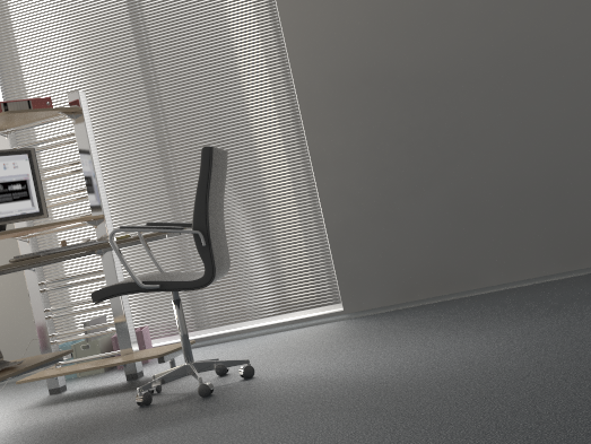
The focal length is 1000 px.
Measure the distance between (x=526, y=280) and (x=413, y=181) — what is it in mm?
850

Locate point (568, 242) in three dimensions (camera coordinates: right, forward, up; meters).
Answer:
(1.52, 5.53, -0.11)

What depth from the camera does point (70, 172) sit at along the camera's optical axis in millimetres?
5478

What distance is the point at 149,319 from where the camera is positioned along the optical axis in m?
6.40

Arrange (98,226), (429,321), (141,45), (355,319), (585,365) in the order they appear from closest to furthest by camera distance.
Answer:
(585,365) < (429,321) < (98,226) < (355,319) < (141,45)

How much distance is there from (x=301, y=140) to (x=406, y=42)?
871 millimetres

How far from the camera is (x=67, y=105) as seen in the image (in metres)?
6.46

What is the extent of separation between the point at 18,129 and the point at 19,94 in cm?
109

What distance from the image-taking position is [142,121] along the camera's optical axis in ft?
20.7

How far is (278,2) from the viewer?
5.92 meters

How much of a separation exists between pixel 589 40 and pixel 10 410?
3.65 meters

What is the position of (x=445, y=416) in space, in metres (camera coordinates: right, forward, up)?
(0.45, 3.02, -0.58)

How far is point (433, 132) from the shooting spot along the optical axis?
5.70 meters

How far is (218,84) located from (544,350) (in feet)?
10.3

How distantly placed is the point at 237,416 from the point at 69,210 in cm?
311

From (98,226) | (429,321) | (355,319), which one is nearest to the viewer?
(429,321)

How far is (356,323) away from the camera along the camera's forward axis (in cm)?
563

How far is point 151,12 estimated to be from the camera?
246 inches

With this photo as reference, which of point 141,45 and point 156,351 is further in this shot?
point 141,45

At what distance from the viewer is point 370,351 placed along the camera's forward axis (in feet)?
14.9

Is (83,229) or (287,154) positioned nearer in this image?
(287,154)

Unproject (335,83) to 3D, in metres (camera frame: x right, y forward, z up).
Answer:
(0.23, 5.85, 0.82)

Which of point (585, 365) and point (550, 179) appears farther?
point (550, 179)
